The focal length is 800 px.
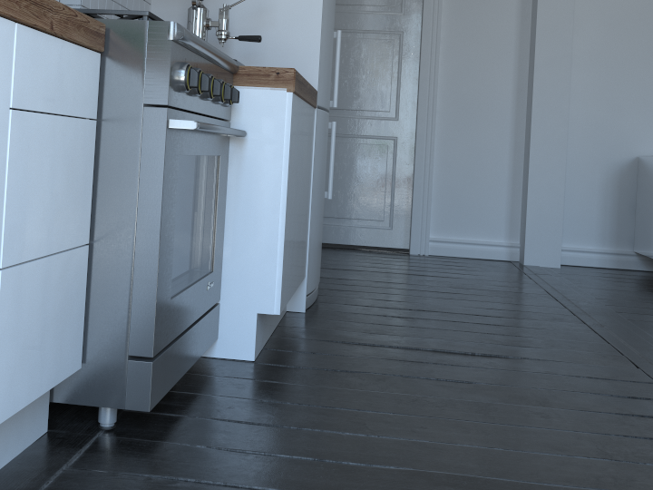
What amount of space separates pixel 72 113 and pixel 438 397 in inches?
48.6

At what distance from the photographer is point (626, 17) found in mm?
5145

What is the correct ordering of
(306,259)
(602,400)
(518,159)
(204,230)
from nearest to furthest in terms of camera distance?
(204,230), (602,400), (306,259), (518,159)

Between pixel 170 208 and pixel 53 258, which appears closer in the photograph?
pixel 53 258

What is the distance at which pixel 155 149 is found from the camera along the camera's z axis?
1677 mm

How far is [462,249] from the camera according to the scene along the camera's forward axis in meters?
5.36

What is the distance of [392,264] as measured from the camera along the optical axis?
4.81 metres

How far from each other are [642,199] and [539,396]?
3247 mm

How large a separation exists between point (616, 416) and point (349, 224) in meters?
3.41

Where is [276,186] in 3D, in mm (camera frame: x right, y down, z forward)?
(-150, -174, 2374)

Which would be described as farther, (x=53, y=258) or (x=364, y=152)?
(x=364, y=152)

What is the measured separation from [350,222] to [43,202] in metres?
4.09

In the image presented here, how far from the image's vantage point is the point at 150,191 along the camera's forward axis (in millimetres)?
1686

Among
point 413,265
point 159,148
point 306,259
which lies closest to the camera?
point 159,148

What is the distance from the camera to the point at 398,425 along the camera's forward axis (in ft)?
6.45

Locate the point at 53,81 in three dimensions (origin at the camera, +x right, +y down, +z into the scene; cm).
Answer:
(-50, -30, 143)

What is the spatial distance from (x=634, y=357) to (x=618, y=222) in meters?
2.65

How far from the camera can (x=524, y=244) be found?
516 cm

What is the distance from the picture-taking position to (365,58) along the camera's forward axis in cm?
535

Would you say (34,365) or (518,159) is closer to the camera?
(34,365)

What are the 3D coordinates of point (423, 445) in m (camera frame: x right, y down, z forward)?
(0.21, 0.43, 1.84)

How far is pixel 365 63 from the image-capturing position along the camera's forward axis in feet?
17.5

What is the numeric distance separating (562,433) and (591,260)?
3.52m
